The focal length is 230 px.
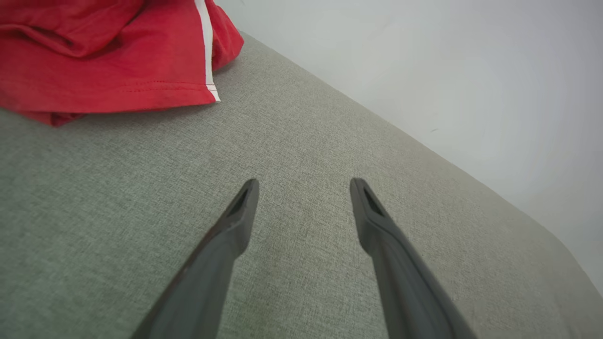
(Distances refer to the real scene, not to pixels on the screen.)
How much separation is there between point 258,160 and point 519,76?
62.1 cm

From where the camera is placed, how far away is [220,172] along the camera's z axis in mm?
166

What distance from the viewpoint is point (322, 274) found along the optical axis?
156 millimetres

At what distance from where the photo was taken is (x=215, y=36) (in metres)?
0.197

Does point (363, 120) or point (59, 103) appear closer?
point (59, 103)

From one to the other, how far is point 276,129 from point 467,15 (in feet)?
1.618

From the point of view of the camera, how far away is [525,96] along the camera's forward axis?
0.492 m

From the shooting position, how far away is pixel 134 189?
135 mm

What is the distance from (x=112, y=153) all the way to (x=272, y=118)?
5.23 inches

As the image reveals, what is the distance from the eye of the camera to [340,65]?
1.721ft

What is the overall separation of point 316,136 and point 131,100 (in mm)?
160

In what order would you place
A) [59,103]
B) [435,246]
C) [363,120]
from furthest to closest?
[363,120] → [435,246] → [59,103]

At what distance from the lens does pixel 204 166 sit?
16.3cm

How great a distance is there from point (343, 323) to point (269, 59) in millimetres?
325

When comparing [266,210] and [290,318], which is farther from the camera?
[266,210]

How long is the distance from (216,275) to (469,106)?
65.9 cm

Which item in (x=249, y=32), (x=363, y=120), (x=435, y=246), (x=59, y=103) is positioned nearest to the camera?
(x=59, y=103)

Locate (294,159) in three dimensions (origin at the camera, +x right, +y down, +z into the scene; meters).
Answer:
(-0.006, -0.020, 0.206)

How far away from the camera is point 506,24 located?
16.59 inches

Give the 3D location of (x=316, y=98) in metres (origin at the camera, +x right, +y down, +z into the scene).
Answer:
(0.021, -0.111, 0.304)

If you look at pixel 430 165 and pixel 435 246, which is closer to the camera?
pixel 435 246

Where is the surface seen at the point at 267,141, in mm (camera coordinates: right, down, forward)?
(-30, -35, 204)

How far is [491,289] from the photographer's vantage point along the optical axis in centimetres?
22.7
